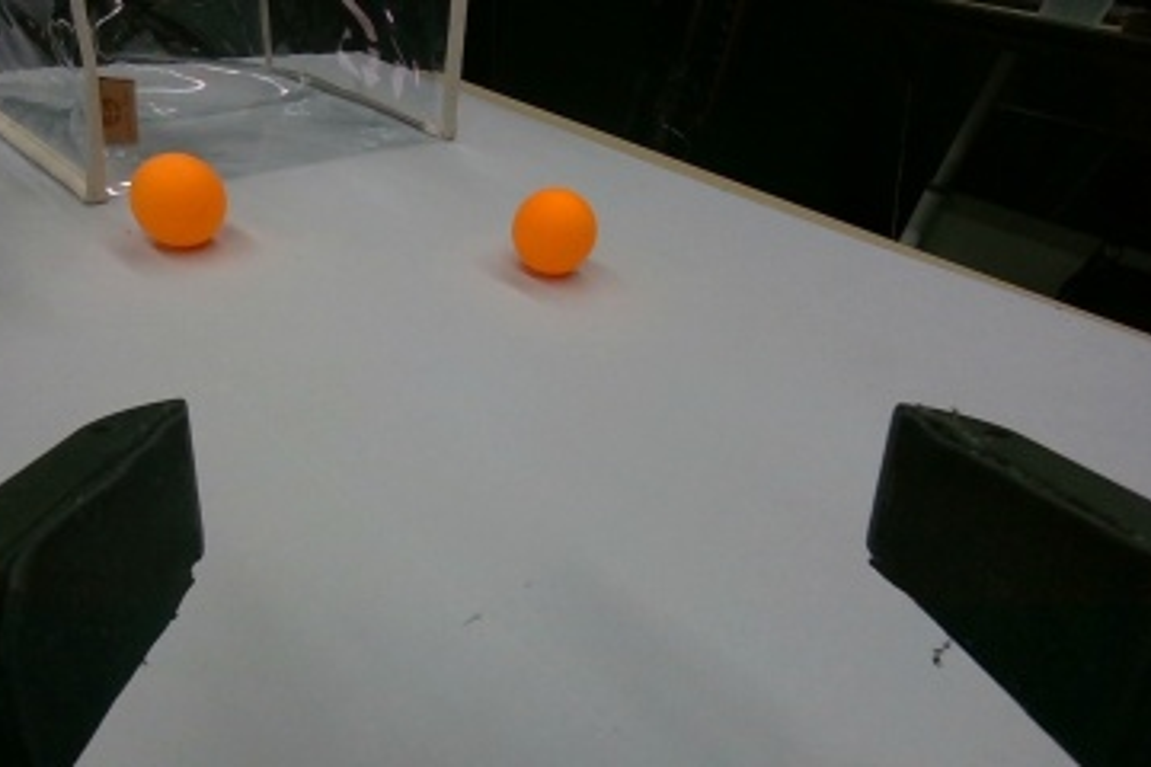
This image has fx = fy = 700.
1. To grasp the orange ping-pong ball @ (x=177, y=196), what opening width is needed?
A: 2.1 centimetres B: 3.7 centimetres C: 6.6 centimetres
B
